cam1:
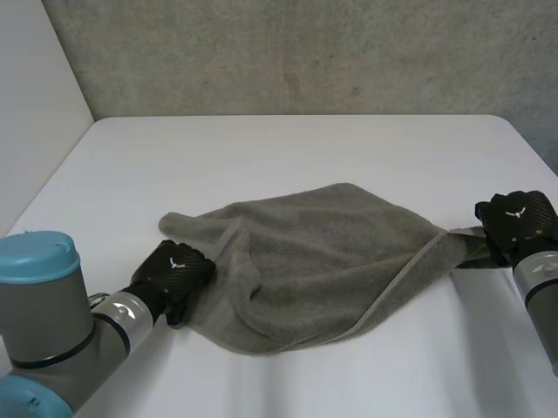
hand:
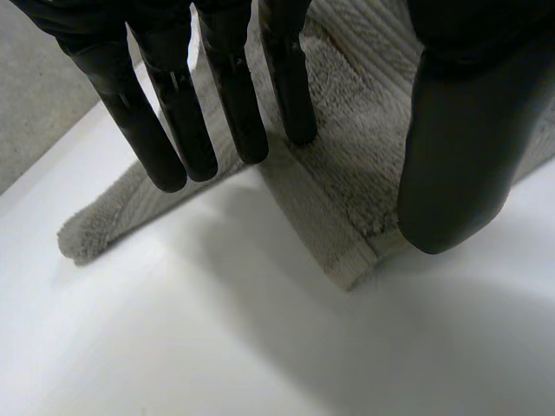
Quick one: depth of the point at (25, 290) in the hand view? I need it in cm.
approx. 25.6cm
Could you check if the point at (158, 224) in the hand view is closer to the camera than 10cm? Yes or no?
no
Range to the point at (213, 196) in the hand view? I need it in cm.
approx. 19.7cm
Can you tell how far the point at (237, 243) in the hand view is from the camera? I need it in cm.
approx. 16.6cm
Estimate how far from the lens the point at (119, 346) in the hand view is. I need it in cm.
approx. 16.3cm
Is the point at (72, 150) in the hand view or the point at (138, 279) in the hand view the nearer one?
the point at (138, 279) in the hand view
